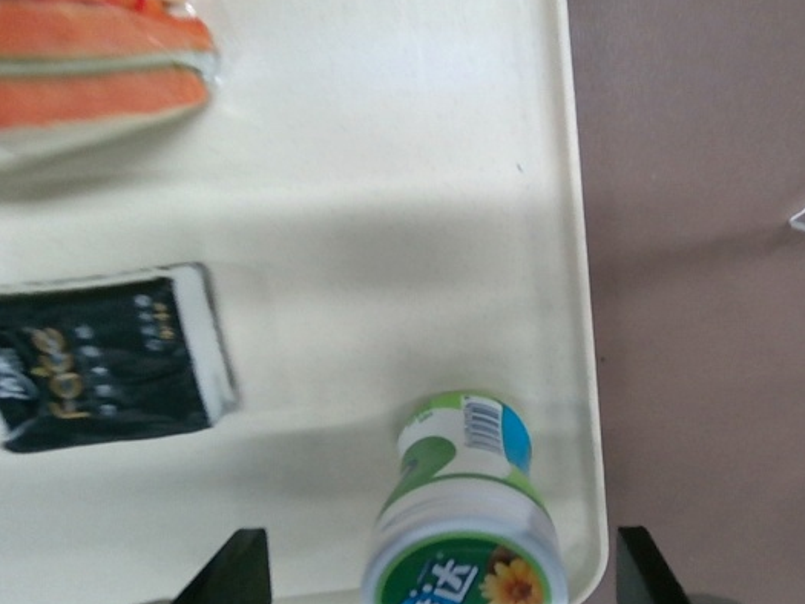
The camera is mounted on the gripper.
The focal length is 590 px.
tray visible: Yes
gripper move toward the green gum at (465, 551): Right by 0 centimetres, down by 0 centimetres, back by 1 centimetre
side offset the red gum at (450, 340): Not found
